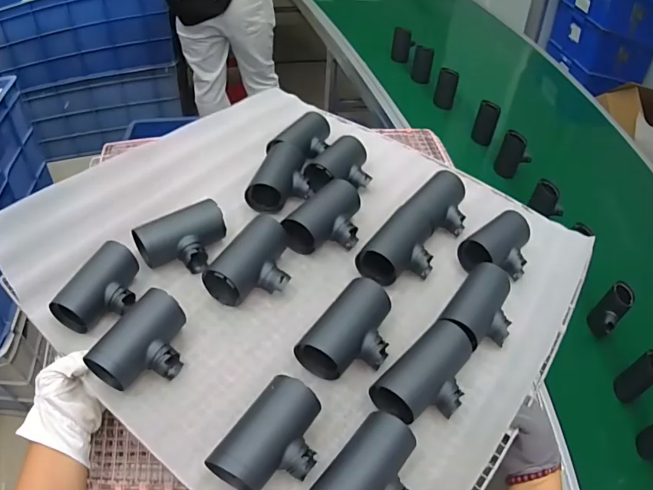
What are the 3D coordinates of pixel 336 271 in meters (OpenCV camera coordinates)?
(0.011, 0.031, 0.553)

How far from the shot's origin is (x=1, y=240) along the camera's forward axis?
1.406 feet

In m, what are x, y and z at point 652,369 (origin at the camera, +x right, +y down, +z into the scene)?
(0.569, 0.177, 0.640)

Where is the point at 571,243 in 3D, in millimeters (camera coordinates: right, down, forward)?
(354, -13, 610)

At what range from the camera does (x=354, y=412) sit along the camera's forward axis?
43.3 centimetres

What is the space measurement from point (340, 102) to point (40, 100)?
4.370 feet

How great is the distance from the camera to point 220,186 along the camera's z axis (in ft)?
1.97

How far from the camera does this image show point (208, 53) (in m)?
1.60

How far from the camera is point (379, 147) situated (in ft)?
2.37

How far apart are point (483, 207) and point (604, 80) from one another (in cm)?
214.6

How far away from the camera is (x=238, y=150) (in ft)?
2.17

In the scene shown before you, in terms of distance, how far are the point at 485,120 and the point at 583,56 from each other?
171.8 centimetres

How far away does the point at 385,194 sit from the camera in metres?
0.66

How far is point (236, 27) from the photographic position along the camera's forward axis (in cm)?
153.2

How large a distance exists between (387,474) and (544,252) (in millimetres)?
392

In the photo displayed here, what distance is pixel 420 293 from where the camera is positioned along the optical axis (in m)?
0.54

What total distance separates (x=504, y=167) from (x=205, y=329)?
0.79m

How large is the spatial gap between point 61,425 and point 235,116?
532 mm
